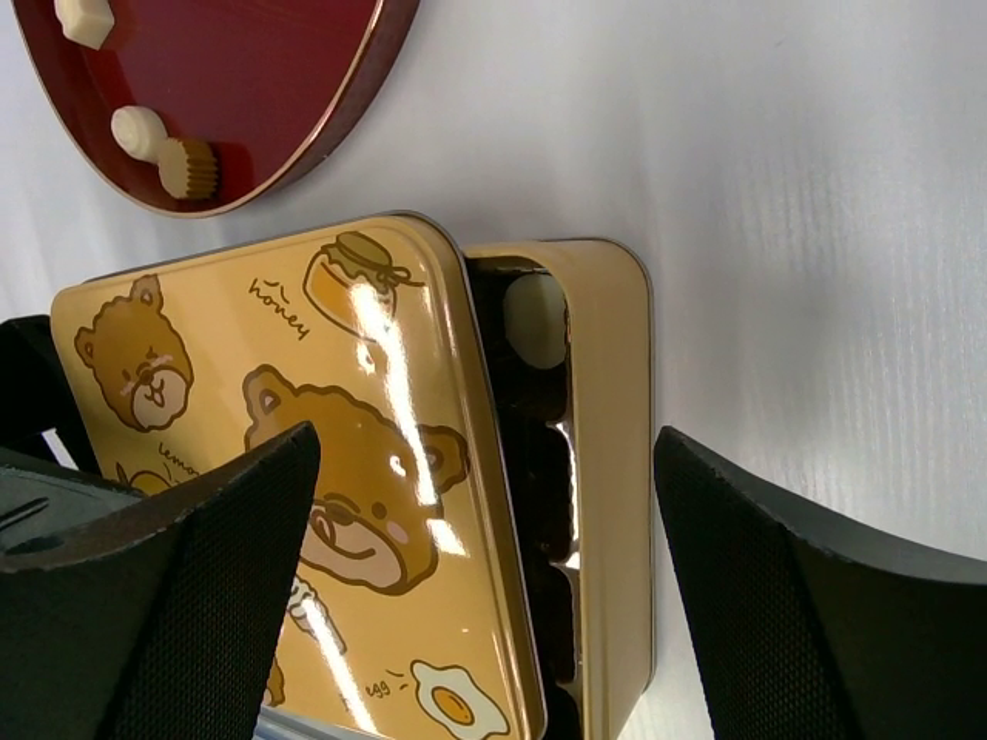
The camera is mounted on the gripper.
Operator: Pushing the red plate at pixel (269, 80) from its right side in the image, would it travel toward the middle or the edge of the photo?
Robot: the edge
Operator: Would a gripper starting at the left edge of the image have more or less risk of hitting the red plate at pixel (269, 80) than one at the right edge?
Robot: more
